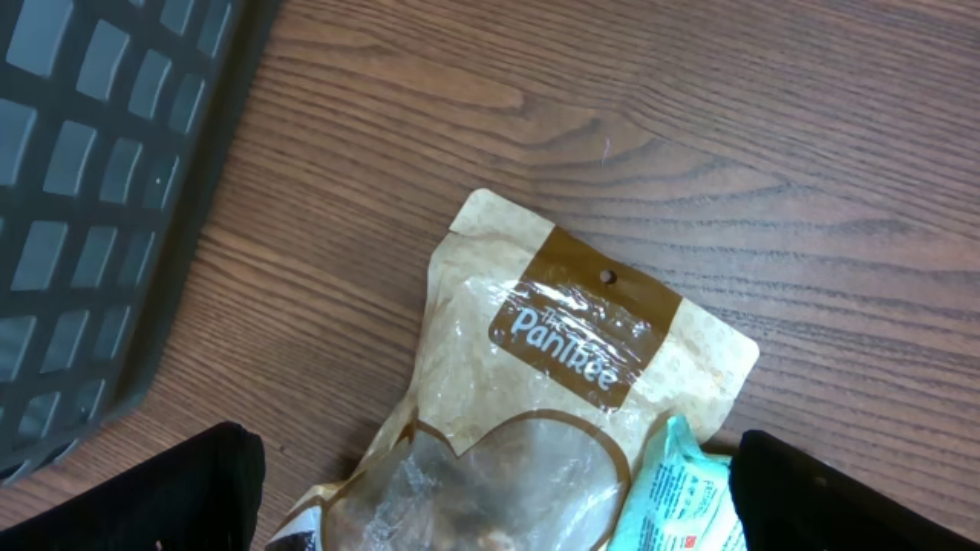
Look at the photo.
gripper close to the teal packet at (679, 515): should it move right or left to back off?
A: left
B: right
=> A
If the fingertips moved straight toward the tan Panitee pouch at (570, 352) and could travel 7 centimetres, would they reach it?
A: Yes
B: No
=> B
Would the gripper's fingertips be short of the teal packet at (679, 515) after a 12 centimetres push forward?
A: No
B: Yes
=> A
